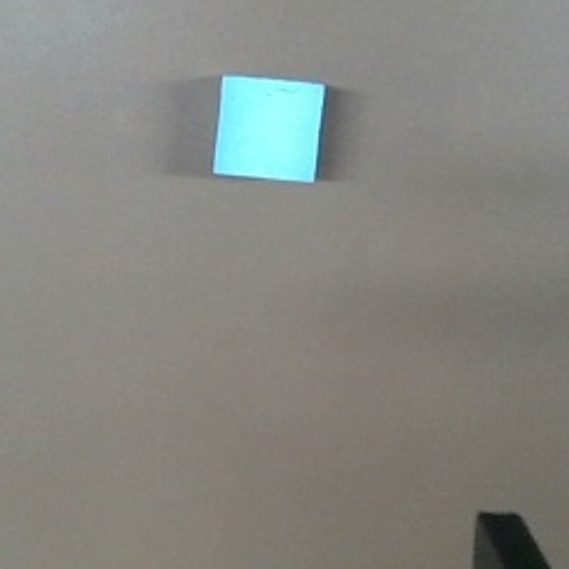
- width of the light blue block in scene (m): 0.060
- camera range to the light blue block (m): 0.545
